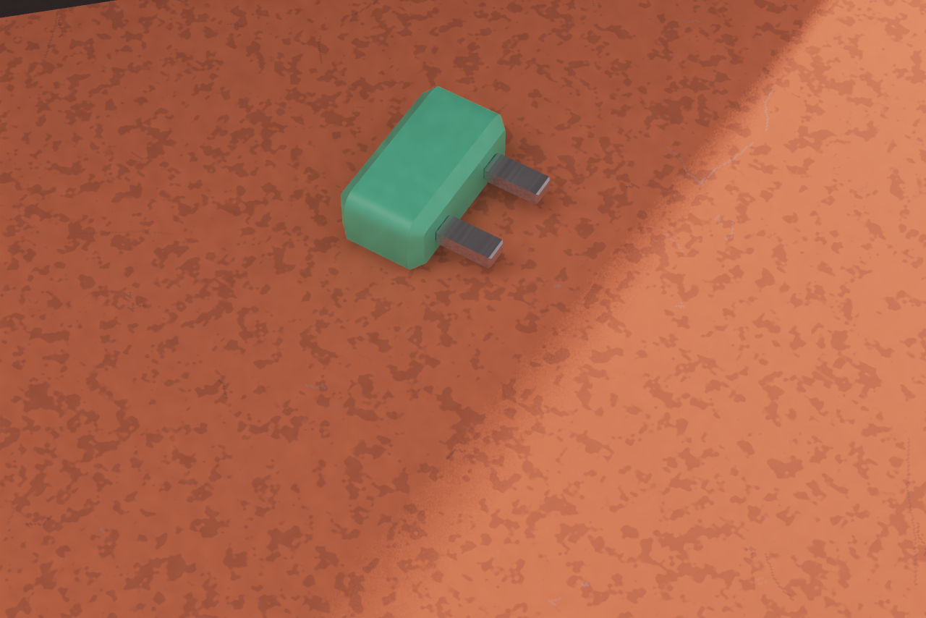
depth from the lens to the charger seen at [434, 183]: 0.488 m
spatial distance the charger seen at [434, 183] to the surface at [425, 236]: 0.013 m
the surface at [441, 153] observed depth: 0.493 m
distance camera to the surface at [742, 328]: 0.487 m
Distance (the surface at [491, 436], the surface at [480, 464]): 0.008 m
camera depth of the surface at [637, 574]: 0.450 m
